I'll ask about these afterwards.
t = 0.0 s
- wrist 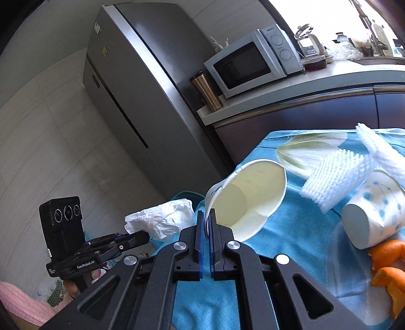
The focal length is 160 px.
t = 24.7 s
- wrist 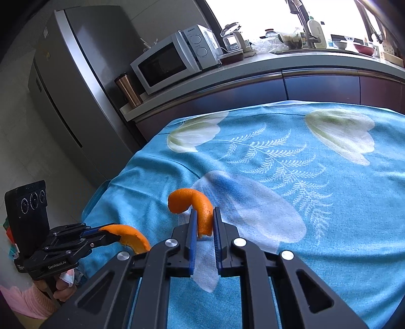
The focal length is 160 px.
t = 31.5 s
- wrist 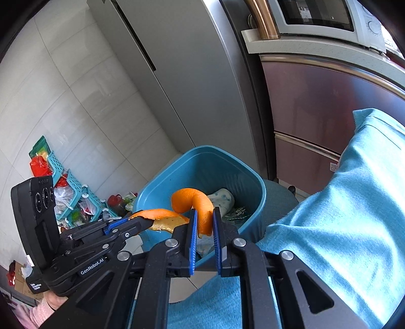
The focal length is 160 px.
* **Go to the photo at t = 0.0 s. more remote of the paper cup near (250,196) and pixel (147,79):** Pixel (147,79)
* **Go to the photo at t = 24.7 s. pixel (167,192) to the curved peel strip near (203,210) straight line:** 4.6 in
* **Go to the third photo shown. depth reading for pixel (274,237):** 4.3 in
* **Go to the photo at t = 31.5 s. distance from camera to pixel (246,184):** 9.7 in
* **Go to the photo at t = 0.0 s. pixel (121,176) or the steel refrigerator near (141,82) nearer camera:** The steel refrigerator near (141,82)
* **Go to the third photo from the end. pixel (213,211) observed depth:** 4.8 in
